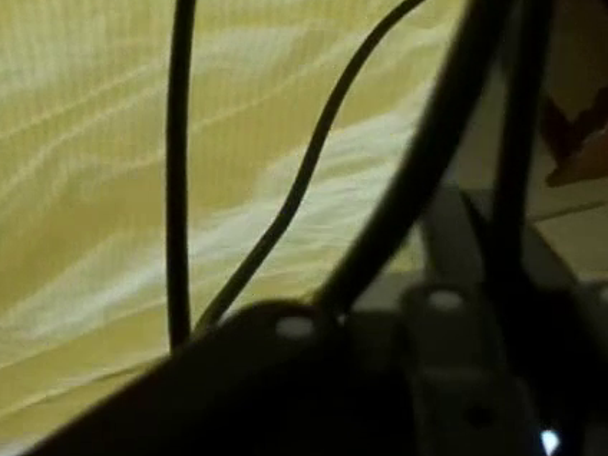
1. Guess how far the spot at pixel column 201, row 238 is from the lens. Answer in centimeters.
90.4
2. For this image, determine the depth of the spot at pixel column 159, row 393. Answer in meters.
0.109
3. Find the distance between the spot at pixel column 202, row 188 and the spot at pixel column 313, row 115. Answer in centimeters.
11.2
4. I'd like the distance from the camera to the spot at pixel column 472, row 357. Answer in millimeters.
116
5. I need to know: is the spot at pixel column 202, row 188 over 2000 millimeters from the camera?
no
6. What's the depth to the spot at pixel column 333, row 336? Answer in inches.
4.9
